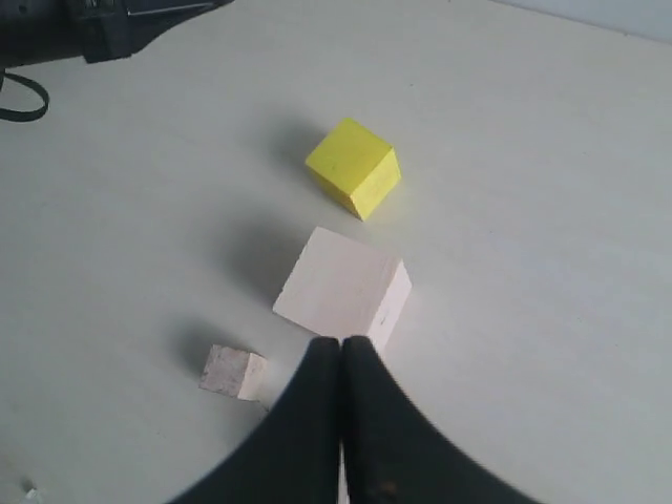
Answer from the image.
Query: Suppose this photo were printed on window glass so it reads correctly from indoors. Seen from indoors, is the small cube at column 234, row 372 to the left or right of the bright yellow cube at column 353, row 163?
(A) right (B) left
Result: (B)
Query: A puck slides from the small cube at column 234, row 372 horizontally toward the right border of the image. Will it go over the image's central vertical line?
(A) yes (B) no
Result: (A)
